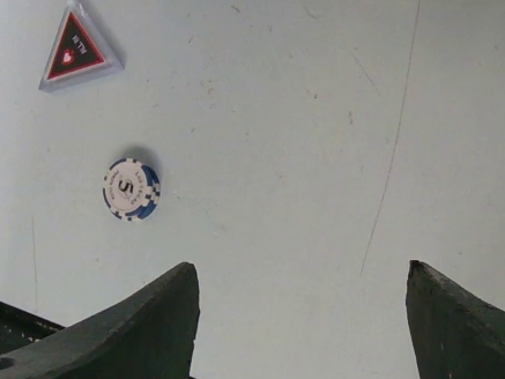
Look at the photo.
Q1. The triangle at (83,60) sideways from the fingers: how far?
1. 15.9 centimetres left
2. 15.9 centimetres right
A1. 1.

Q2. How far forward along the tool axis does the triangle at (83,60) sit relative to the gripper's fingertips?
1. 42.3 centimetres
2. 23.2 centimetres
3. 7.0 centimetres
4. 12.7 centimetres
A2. 2.

